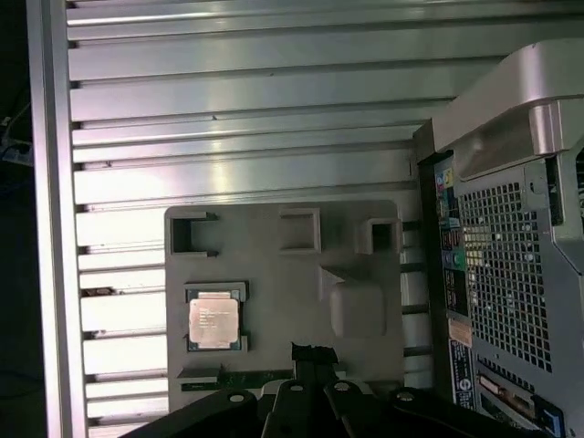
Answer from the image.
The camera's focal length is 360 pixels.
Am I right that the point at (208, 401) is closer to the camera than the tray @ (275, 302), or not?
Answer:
yes
